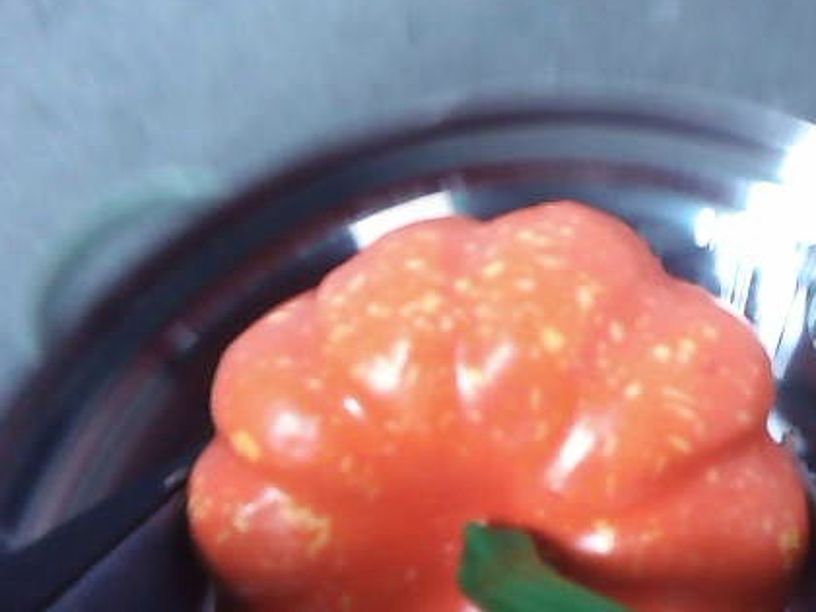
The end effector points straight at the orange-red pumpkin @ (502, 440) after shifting 0.001m to the right and 0.022m up.
